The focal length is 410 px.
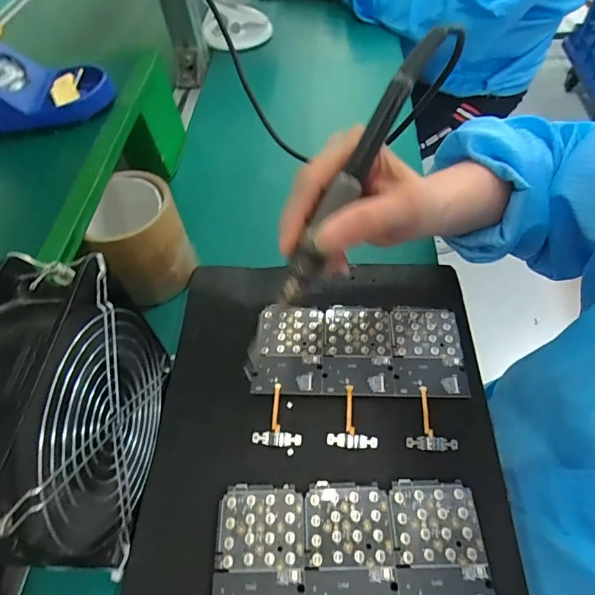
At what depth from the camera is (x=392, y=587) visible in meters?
0.243

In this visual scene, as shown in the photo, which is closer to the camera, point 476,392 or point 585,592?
point 585,592

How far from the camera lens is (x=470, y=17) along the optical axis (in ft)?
1.909

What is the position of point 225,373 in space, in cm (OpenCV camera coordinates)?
(-5.8, 6.1, 32.8)

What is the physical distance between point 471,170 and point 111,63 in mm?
1080

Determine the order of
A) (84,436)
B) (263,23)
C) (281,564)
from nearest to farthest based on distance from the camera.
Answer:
(84,436), (281,564), (263,23)

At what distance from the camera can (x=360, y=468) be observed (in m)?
0.283

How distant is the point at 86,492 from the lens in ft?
0.720

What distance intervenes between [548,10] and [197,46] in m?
0.568

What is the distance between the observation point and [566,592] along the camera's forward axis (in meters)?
0.256

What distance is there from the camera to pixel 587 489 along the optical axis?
247mm

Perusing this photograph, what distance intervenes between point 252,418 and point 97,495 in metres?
0.112

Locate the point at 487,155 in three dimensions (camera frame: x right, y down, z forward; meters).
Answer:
(0.144, -0.108, 0.310)

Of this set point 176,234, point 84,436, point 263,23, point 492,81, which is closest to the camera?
point 84,436

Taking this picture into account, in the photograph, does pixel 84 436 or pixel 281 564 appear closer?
pixel 84 436

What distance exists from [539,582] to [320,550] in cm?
15.8

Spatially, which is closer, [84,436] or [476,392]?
[84,436]

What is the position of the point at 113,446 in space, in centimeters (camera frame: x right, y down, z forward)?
(-11.2, 9.0, 24.8)

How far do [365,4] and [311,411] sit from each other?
67.2cm

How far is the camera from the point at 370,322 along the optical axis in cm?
34.5

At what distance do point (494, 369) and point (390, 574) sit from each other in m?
1.043

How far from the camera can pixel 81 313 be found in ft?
0.734

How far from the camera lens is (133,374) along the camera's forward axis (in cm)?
27.4
